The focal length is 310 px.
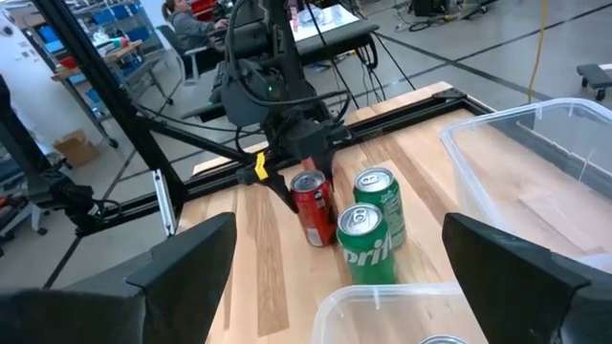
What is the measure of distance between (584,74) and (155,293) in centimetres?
298.5

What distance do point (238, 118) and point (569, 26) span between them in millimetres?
4104

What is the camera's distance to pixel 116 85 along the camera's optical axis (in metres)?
0.609

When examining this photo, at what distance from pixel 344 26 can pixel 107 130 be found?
4292mm

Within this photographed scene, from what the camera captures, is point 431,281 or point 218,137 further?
point 218,137

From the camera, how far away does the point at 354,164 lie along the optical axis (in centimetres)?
69.7

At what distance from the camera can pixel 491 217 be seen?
0.300 metres

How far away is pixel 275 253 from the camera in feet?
1.789

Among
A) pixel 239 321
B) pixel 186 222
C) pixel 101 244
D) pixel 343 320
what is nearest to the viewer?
pixel 343 320

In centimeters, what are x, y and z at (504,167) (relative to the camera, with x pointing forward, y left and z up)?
(55.2, -35.1, 1.2)

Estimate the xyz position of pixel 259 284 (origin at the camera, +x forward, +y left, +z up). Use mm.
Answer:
(501, 81, -179)

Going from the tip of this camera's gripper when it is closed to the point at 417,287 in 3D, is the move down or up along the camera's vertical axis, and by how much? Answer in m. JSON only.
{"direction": "down", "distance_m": 0.077}

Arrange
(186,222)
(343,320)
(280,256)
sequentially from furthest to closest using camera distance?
(186,222)
(280,256)
(343,320)

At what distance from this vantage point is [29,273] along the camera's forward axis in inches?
81.80

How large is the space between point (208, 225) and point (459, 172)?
0.353 metres

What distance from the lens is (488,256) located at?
0.082 meters

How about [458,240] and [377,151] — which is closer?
[458,240]

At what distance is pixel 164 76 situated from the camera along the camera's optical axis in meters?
4.920

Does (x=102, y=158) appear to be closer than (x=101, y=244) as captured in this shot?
No

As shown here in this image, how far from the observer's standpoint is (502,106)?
2314 mm

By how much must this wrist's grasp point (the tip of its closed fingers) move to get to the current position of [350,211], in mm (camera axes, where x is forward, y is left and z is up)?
(290, -42, -30)

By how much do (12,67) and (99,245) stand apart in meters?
2.758

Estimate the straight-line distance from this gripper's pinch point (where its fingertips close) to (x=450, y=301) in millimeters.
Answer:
200

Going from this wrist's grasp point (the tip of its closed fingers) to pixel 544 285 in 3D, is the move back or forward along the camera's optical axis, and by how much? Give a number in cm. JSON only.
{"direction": "back", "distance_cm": 4.4}

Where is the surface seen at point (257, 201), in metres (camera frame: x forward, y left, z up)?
(0.692, 0.116, -0.060)

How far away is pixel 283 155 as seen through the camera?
0.454m

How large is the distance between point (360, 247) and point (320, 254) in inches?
6.21
